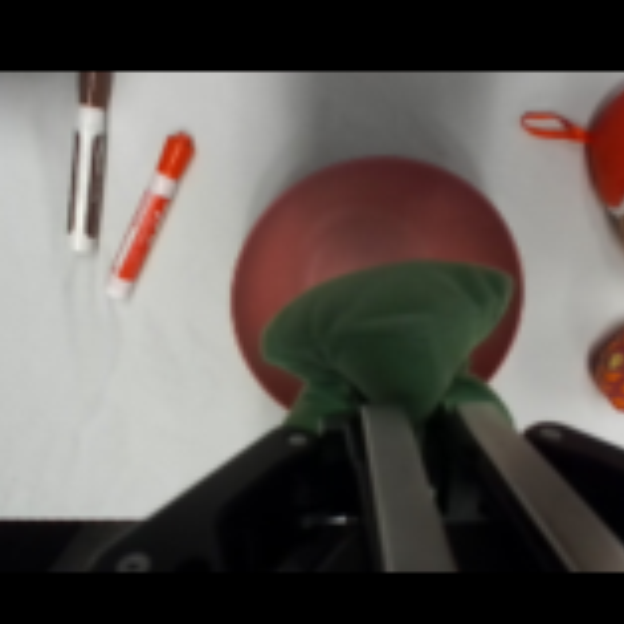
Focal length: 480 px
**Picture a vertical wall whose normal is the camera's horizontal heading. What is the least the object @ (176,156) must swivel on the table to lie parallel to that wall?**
About 61 deg

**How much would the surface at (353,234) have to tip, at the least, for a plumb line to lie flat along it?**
About 83 deg

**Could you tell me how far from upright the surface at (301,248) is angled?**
About 57 deg

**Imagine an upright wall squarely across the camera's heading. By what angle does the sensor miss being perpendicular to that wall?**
About 17 deg

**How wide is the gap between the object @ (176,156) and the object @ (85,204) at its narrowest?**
About 1.5 cm

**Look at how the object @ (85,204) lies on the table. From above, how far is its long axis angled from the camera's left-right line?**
About 78 deg

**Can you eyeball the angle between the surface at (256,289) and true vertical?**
About 31 deg

